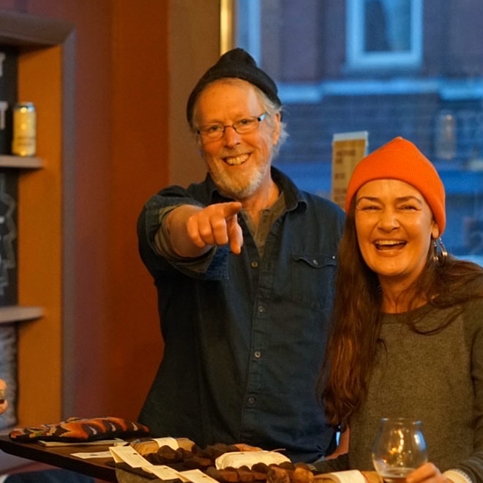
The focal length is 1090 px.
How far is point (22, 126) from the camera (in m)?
3.879
